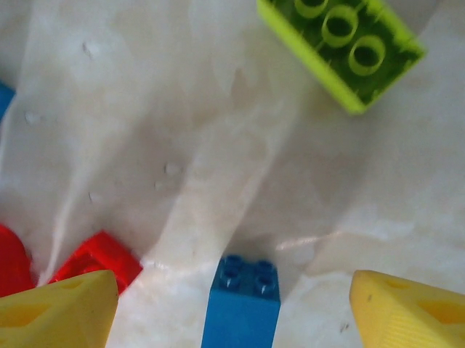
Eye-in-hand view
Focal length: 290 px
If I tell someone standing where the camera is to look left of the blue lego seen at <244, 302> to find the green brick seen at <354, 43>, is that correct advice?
no
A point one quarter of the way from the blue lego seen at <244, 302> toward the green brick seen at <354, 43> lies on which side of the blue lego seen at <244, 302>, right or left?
right
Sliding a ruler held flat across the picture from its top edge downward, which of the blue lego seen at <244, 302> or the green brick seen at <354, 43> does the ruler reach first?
the green brick
